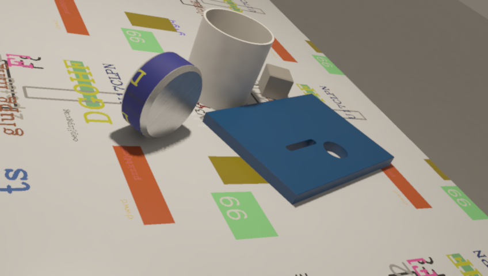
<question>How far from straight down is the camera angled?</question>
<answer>~60 deg</answer>
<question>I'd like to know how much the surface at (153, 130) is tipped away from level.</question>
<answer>~90 deg</answer>
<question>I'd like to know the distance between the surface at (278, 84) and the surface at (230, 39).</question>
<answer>~13.2 cm</answer>
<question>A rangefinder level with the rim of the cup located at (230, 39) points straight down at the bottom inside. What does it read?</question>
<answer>~8.6 cm</answer>
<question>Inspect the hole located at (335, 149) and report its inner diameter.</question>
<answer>~3.2 cm</answer>
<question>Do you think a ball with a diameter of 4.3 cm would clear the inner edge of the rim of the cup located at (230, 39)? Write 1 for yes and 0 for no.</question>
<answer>1</answer>
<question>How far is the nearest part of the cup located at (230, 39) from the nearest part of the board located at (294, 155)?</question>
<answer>~0.6 cm</answer>
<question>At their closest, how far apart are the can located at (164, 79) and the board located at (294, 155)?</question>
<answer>~3.2 cm</answer>
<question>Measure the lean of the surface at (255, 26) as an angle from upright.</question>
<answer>~0 deg</answer>
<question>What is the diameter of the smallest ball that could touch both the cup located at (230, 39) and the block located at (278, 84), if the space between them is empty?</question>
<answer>~2.7 cm</answer>
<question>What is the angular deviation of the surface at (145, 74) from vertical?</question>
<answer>~42 deg</answer>
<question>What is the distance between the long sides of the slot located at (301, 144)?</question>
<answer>~1.0 cm</answer>
